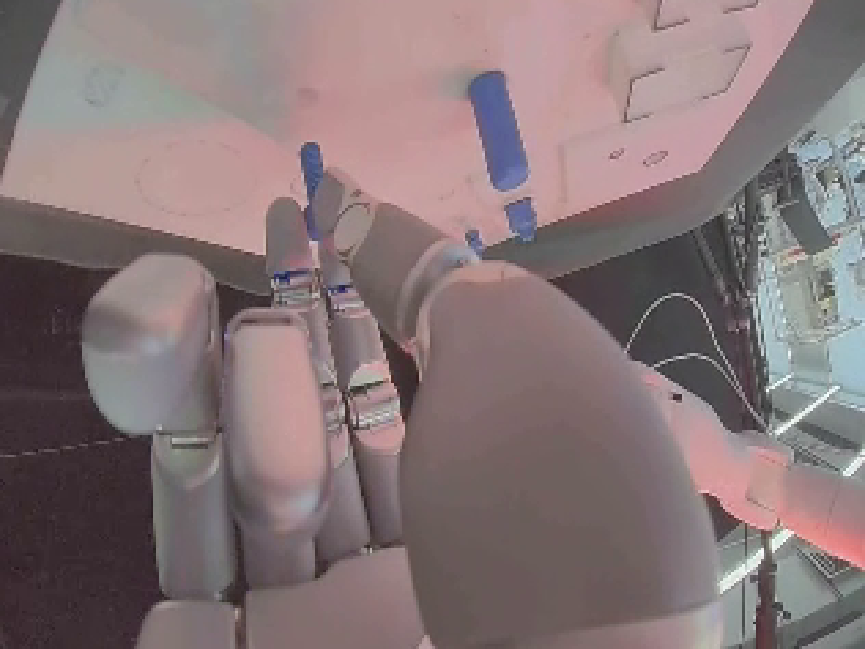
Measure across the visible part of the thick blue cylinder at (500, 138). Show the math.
Actual size ≈ 4.2 cm
Edge pixels: (484, 75), (513, 186)
Size in pixels = √((513 − 484)² + (186 − 75)²) = 115 px
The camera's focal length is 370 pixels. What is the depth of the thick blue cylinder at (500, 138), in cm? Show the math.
Depth = focal length × actual size ÷ size in pixels = 370 × 4.2 ÷ 115 = 13.5 cm
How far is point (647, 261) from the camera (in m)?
0.749
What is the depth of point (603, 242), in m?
0.569
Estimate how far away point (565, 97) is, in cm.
17.8
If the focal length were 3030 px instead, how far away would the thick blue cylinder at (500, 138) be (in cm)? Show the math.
Depth = focal length × actual size ÷ size in pixels = 3030 × 4.2 ÷ 115 = 110.7 cm
